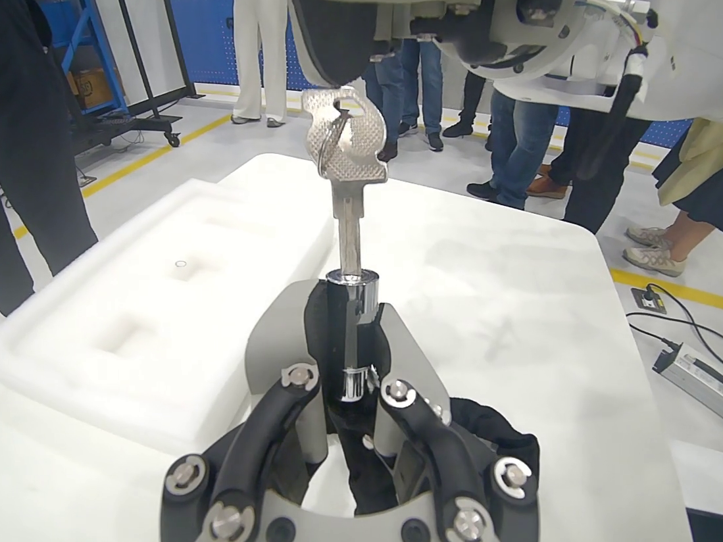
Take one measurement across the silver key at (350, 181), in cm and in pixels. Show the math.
Actual size ≈ 5.8 cm
Edge pixels: (340, 88), (361, 271)
Apparent size = √((361 − 340)² + (271 − 88)²) = 184 px
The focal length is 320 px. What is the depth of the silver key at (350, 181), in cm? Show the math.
Depth = focal length × actual size / apparent size = 320 × 5.8 / 184 = 10.1 cm
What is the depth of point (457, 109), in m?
2.682
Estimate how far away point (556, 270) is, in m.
0.412
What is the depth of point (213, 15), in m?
2.643
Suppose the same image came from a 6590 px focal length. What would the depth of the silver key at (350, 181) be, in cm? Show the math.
Depth = focal length × actual size / apparent size = 6590 × 5.8 / 184 = 207.7 cm
